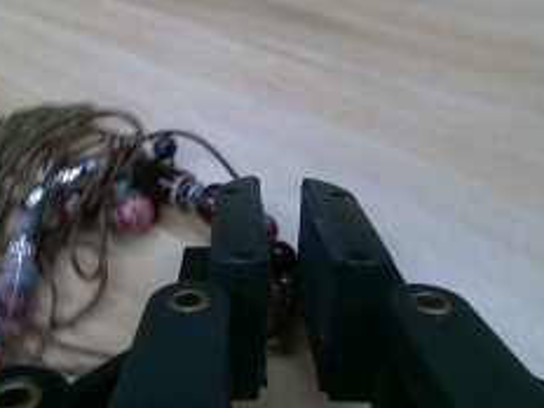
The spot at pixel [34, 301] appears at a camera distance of 4.5 inches.
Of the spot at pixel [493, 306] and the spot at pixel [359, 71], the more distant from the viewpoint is the spot at pixel [359, 71].
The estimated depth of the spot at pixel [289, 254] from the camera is 3.9 inches.
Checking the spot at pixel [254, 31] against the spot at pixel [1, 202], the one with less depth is the spot at pixel [1, 202].
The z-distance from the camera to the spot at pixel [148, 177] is 5.0 inches.
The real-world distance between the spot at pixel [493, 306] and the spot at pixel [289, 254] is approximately 1.9 inches.
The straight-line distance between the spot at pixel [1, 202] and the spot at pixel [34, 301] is 1.2 inches.
